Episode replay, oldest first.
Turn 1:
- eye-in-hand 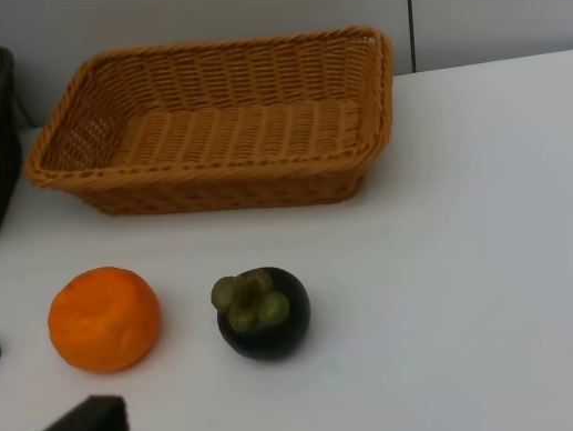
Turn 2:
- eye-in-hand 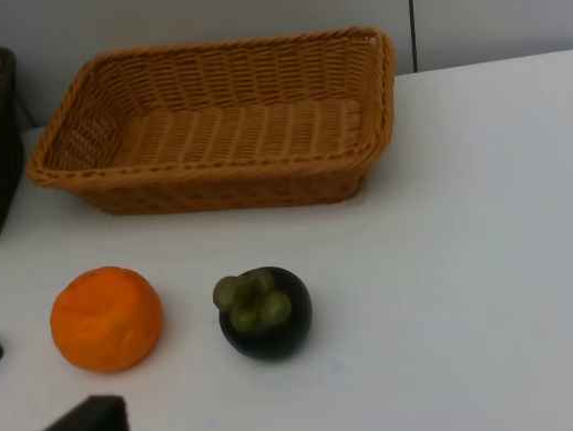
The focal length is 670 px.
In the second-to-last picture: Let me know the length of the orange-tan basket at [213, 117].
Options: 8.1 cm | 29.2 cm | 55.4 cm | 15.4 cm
29.2 cm
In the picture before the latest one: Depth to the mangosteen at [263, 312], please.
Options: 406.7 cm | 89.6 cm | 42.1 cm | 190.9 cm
42.1 cm
